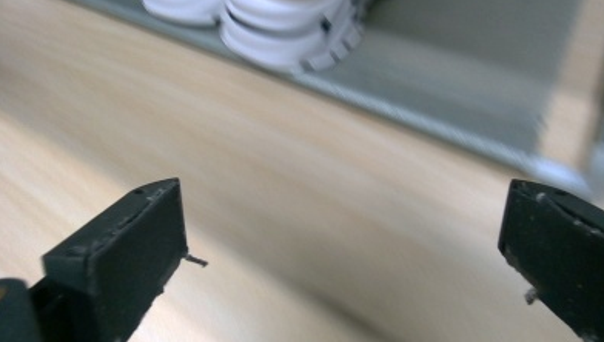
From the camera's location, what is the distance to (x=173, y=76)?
0.767ft

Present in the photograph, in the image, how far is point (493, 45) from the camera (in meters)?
0.21

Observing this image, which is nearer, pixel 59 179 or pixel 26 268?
pixel 26 268

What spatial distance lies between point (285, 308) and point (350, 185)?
68 millimetres

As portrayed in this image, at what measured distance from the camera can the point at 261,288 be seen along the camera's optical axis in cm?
15.7

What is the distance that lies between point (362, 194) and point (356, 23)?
0.12m

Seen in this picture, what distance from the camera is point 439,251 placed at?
154mm

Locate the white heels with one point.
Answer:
[281,23]

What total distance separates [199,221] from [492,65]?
0.631 ft

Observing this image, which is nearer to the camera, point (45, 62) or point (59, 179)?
point (59, 179)

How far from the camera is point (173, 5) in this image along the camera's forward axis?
0.23 metres

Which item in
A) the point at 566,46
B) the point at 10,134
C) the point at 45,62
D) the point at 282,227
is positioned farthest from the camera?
the point at 45,62

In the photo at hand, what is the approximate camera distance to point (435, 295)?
14.6 cm

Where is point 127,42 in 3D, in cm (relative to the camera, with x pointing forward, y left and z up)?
(25.9, 13.4, 9.9)

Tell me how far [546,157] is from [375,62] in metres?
0.11

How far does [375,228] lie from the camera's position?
0.16 m

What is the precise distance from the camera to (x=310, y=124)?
198 mm

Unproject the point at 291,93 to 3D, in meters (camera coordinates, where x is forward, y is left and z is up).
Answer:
(0.211, 0.006, 0.049)
